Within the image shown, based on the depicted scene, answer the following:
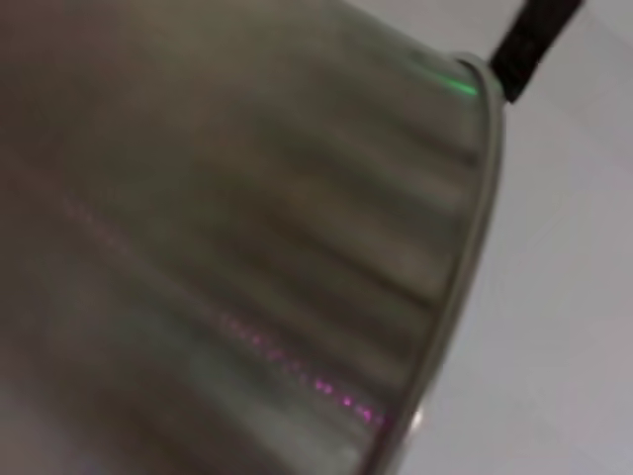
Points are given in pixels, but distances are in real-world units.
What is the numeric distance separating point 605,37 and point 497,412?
0.883 feet

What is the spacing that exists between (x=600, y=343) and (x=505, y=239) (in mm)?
97

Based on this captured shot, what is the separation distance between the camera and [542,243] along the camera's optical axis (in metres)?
0.426

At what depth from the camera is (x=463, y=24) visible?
0.425 m

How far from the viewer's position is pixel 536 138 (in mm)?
420

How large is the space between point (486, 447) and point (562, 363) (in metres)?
0.082

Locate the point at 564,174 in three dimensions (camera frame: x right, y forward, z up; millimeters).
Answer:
(168, 422, 45)

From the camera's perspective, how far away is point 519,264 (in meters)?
0.429

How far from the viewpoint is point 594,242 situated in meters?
0.422

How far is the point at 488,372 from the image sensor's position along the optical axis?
43.6 cm

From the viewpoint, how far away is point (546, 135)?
41.9 cm

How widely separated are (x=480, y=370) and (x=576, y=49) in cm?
23.1

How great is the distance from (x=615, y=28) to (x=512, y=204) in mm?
133

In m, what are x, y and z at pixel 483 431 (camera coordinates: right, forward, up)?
(0.116, 0.436, -0.140)

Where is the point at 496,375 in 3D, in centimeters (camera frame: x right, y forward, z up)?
(12.5, 43.5, -9.9)

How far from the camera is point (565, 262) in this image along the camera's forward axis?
42.5cm

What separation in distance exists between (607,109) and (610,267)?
109 mm

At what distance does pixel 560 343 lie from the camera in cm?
42.7
